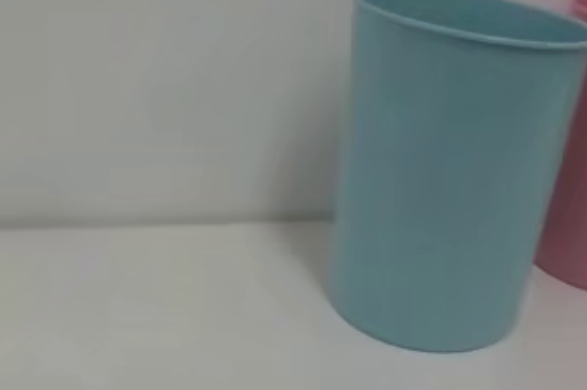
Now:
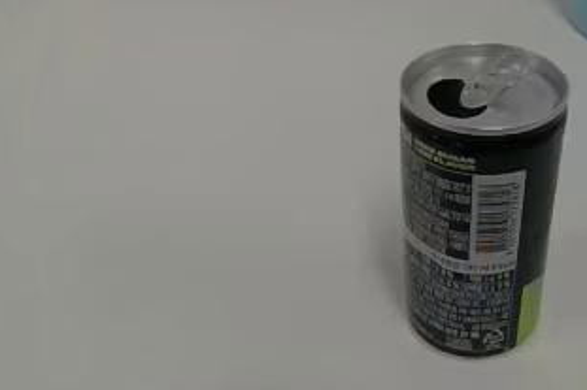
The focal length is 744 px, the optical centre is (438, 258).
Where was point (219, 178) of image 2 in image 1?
out of view
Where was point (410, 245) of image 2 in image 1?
out of view
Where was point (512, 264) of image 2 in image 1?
out of view
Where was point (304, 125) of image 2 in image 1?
out of view
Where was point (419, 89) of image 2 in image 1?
out of view
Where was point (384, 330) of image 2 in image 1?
out of view
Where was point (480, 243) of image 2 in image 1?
out of view
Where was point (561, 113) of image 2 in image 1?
out of view
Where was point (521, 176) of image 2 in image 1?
out of view
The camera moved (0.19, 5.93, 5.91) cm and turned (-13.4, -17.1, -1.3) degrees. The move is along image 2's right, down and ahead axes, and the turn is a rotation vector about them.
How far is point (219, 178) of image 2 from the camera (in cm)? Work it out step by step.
In image 1: out of view, so can't triangulate
Estimated depth: about 36.6 cm
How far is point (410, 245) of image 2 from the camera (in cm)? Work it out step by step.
In image 1: out of view, so can't triangulate
Estimated depth: about 26.0 cm
